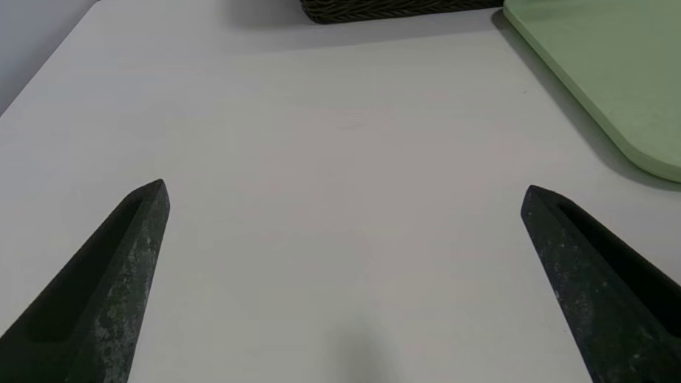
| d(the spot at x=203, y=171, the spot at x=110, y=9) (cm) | 35.9 |
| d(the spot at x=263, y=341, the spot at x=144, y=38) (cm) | 37.8 |
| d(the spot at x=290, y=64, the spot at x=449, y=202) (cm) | 20.3 |
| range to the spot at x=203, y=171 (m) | 0.294 |
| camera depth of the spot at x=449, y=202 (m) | 0.261 |
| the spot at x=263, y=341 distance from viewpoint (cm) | 20.0 |
